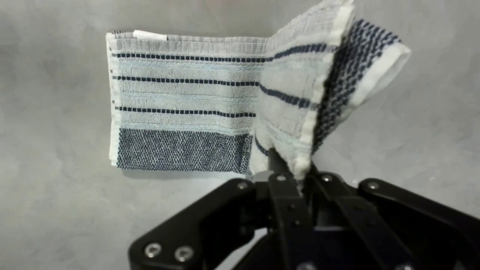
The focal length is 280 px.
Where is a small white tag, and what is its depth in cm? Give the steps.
Pixel: (142, 35)
Endpoints: (132, 33), (166, 39)
Apparent size = √((166 - 132)² + (39 - 33)²) = 35 px
Physical size ≈ 4.1 cm
Distance from the camera = focal length · physical size / apparent size = 280 · 4.1 / 35 = 32.8 cm
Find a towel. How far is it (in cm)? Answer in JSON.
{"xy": [220, 98], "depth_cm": 35.3}
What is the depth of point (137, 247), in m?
0.085
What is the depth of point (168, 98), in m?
0.350
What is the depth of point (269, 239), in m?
0.091
